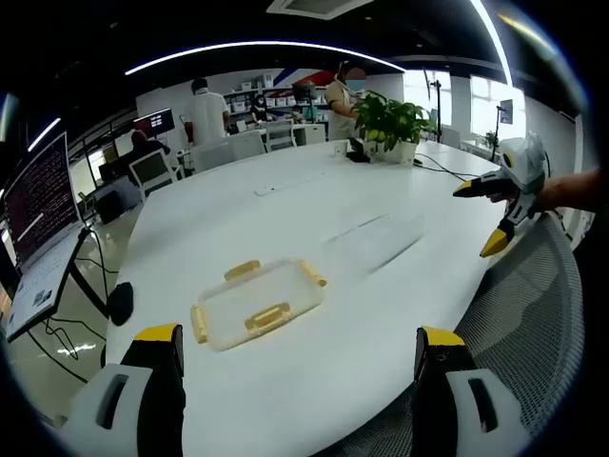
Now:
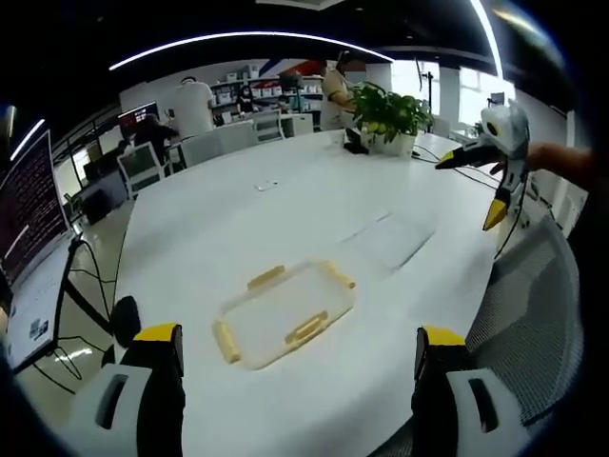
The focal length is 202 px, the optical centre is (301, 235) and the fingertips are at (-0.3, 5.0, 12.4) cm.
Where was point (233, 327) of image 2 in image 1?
[207, 312]
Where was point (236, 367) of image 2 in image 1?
[204, 347]
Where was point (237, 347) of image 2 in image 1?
[207, 329]
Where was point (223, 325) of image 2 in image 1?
[198, 309]
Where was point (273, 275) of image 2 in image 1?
[248, 269]
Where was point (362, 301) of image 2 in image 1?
[331, 298]
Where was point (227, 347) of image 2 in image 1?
[198, 329]
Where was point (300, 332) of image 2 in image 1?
[259, 319]
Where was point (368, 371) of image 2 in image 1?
[326, 365]
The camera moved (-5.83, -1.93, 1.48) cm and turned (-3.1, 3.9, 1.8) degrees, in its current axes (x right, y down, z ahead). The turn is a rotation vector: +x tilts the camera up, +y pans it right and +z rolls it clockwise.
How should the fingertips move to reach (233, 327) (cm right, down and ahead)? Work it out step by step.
In image 1: (207, 312)
Lens distortion: too large to triangulate
Depth by eye ~ 24.1 cm
Right of the camera ~ -9.1 cm
Down from the camera ~ 12.3 cm
Offset = (right, down, depth) - fingertips = (-9.1, 12.3, 24.1) - (-0.3, 5.0, 12.4) = (-8.8, 7.3, 11.7) cm
Would closing now pinch that exact spot? no
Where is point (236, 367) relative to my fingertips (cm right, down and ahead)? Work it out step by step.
In image 1: (204, 347)
Lens distortion: too large to triangulate
Depth by eye ~ 19.7 cm
Right of the camera ~ -7.8 cm
Down from the camera ~ 15.9 cm
Offset = (right, down, depth) - fingertips = (-7.8, 15.9, 19.7) - (-0.3, 5.0, 12.4) = (-7.5, 10.9, 7.3) cm
Would closing now pinch that exact spot? no
